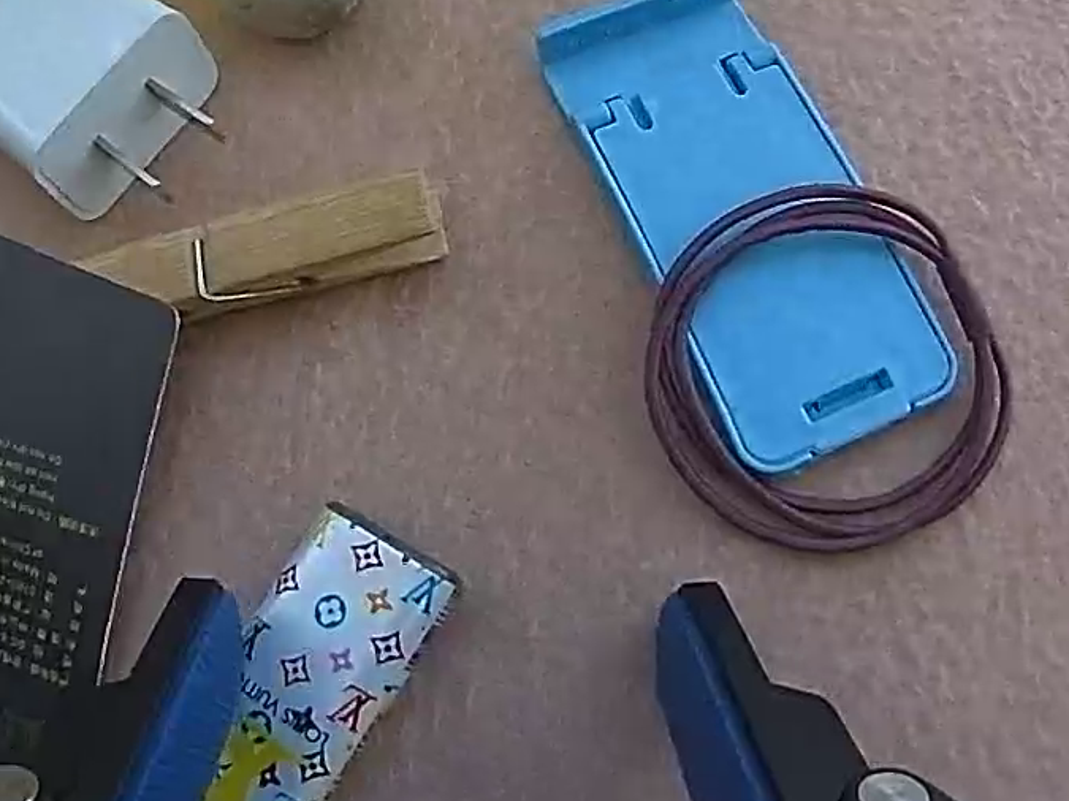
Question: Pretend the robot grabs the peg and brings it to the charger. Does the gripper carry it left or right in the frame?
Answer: left

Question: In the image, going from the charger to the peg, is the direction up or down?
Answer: down

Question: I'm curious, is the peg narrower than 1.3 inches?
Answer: yes

